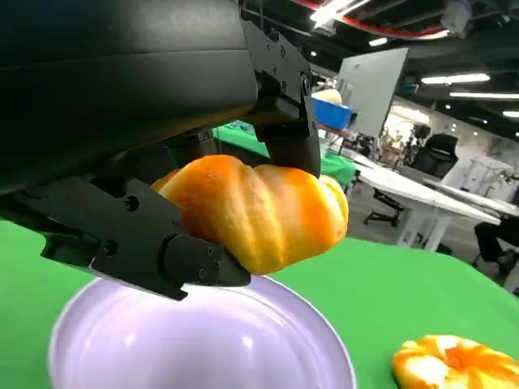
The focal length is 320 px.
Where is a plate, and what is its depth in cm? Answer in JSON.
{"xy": [203, 341], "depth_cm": 23.7}
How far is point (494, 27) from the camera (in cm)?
423.1
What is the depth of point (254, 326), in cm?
26.8
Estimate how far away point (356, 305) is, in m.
0.360
